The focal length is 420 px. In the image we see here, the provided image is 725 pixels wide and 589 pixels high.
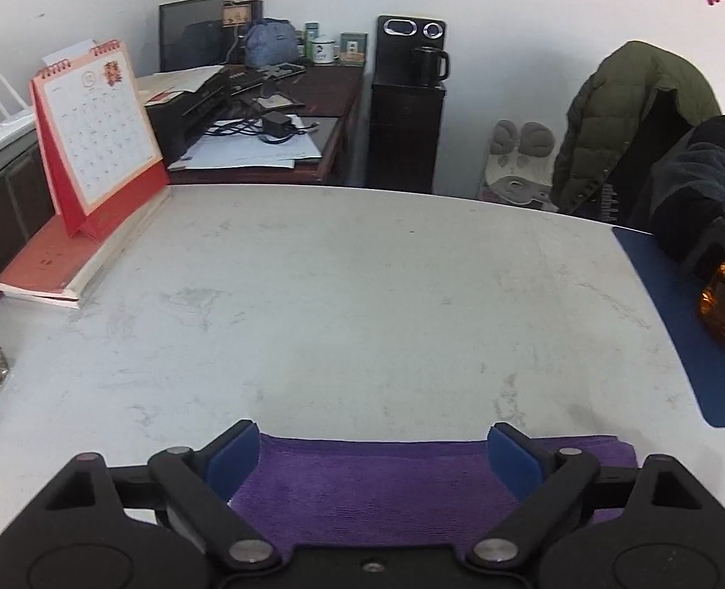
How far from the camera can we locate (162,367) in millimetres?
366

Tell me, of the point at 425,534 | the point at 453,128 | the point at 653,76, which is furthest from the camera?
the point at 453,128

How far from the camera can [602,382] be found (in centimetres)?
36.5

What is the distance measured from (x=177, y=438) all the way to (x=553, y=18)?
2086mm

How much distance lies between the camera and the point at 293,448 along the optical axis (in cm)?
30.4

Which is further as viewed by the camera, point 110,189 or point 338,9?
point 338,9

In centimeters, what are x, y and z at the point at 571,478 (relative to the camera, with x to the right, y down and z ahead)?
(4.6, 4.0, 7.7)

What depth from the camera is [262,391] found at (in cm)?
35.2

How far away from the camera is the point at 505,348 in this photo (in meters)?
0.40

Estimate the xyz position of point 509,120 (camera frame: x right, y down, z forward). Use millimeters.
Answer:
(698, -853, 1798)

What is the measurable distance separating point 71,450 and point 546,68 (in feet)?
6.93

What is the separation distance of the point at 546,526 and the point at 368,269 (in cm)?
43.0

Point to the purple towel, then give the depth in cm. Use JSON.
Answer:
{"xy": [381, 483], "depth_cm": 28.5}

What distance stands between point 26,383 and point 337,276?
38.1 cm

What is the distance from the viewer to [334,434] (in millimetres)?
323

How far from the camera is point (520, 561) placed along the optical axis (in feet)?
0.17

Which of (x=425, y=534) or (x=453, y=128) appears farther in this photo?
(x=453, y=128)

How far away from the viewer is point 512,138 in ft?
6.00
